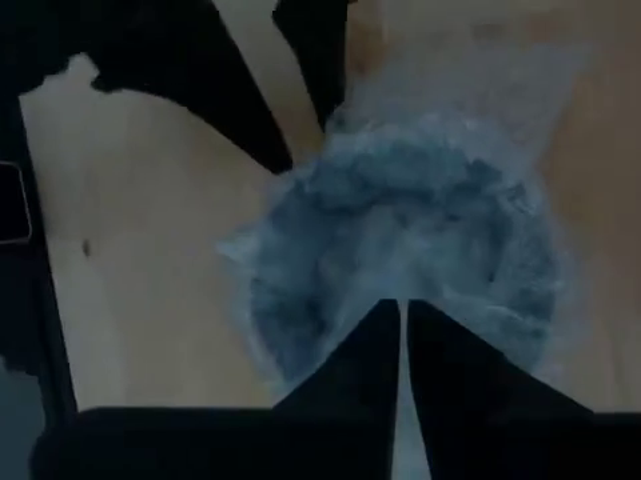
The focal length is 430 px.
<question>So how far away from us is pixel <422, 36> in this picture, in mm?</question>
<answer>Estimated at 210 mm.</answer>
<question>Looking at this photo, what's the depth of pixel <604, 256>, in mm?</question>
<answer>Approximately 198 mm.</answer>
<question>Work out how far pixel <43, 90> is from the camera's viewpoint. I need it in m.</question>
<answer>Roughly 0.249 m from the viewpoint.</answer>
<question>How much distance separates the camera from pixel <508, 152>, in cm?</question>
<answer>I'd estimate 20.5 cm.</answer>
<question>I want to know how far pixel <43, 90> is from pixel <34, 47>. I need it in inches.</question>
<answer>5.0 in</answer>
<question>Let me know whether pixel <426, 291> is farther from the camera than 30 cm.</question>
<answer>No</answer>
